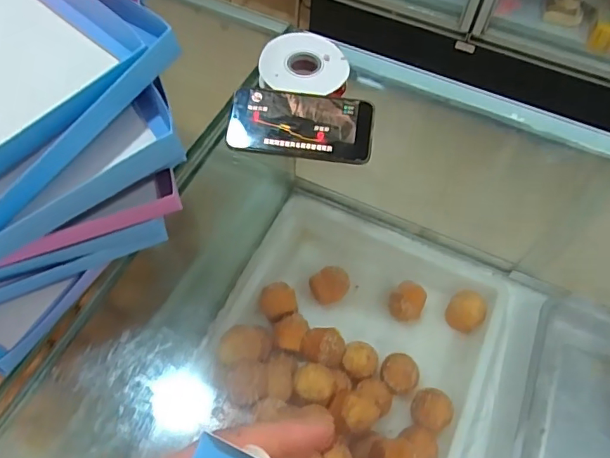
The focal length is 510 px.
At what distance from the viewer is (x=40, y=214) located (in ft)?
1.19

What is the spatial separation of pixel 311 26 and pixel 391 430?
1644mm

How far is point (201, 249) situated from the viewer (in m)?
0.81

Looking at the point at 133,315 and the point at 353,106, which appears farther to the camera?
the point at 133,315

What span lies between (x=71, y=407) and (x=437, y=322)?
22.22 inches

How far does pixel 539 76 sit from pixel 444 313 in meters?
1.15

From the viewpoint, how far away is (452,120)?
180.1 centimetres

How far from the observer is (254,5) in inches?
95.74

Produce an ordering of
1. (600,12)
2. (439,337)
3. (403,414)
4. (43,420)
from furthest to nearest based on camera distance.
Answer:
(600,12) → (439,337) → (403,414) → (43,420)

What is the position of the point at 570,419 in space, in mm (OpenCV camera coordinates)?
(397, 286, 758)

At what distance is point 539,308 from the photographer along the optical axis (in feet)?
2.67

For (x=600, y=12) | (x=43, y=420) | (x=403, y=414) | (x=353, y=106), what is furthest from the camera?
(x=600, y=12)

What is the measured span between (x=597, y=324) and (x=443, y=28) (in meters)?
1.26

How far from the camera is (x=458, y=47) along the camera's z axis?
1.76 metres

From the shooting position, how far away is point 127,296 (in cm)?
74.3

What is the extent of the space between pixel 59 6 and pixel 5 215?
0.634ft

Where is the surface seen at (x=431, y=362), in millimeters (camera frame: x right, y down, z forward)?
(206, 218, 825)

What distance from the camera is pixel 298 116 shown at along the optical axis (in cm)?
57.3

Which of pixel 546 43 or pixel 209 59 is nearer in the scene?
pixel 209 59

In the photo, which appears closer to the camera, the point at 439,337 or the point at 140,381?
the point at 140,381

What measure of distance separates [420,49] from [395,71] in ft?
4.25

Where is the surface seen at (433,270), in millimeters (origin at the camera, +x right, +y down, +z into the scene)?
(215, 70, 847)

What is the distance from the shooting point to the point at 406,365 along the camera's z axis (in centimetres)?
73.7
